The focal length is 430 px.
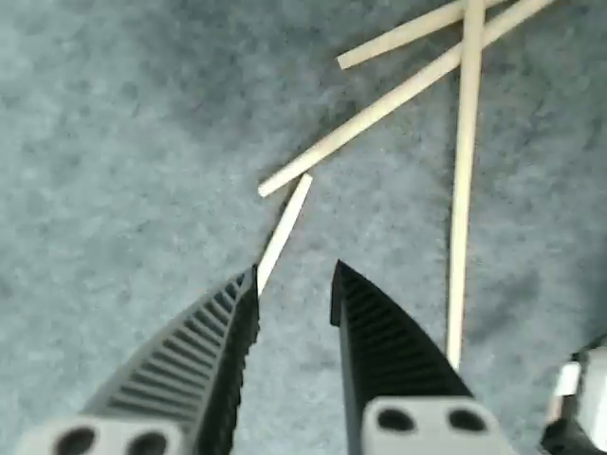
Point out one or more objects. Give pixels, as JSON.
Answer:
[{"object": "wooden sticks", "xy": [397, 95]}]

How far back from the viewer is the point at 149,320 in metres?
0.187

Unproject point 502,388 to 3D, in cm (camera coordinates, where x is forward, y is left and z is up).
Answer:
(22.2, -10.6, -8.4)

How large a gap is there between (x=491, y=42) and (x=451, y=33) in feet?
0.044

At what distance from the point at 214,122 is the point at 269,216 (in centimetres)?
4.2

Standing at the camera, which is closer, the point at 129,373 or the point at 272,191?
the point at 129,373

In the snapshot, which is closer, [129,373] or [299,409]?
[129,373]

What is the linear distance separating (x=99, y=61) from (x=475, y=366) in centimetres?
20.9

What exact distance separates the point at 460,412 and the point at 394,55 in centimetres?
11.8

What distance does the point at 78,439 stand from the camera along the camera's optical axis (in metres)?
0.072

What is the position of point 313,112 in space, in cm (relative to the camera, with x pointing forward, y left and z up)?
(15.6, -0.7, 4.0)

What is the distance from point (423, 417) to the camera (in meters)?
0.074

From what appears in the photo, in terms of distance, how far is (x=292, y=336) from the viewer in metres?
0.195

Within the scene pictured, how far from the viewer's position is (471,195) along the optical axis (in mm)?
169

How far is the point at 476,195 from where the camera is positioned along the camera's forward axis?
6.67 inches

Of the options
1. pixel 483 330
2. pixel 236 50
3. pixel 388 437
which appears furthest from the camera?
pixel 483 330

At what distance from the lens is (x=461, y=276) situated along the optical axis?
186 millimetres

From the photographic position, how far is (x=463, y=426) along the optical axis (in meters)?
0.075
